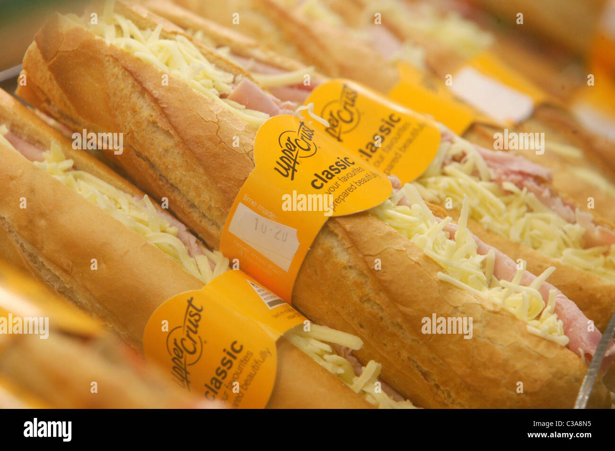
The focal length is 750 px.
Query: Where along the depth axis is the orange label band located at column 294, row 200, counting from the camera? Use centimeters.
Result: 28 cm.
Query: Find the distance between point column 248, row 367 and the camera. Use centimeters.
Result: 27 cm.
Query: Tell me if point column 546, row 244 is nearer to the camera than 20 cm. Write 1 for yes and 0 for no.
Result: 0
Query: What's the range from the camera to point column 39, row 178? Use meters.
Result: 0.31 m.
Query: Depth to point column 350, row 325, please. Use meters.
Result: 0.29 m.
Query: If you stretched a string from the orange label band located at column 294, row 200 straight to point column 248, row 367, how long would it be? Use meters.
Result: 0.06 m.
